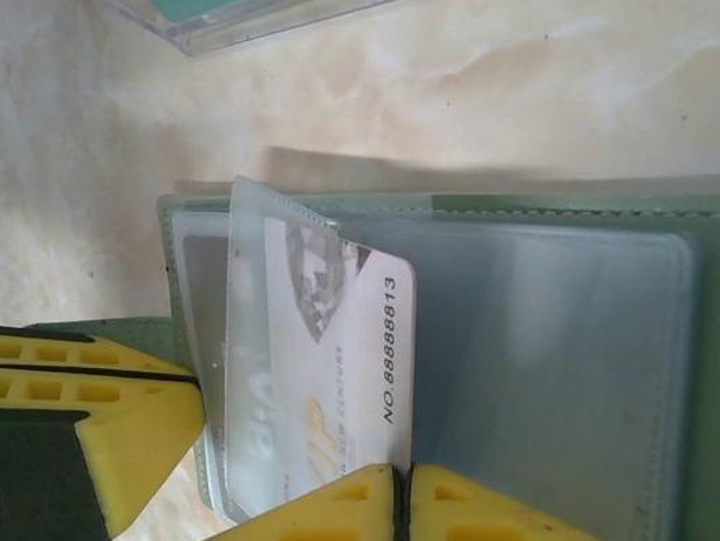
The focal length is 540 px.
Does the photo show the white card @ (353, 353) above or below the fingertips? Above.
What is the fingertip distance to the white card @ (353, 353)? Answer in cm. 2.6 centimetres.
